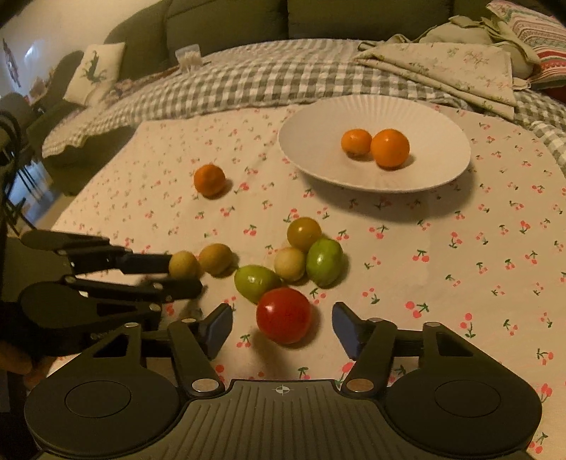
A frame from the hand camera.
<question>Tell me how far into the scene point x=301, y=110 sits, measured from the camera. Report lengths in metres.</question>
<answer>~0.311 metres</answer>
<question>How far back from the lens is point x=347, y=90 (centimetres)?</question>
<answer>~37.2 centimetres</answer>
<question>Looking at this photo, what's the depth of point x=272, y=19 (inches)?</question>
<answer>~27.9 inches</answer>
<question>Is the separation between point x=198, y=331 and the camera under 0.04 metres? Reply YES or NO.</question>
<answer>NO</answer>
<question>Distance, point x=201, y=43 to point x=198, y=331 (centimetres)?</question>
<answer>~118.5 centimetres</answer>
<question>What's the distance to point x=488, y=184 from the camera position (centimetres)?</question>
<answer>~22.2 centimetres</answer>
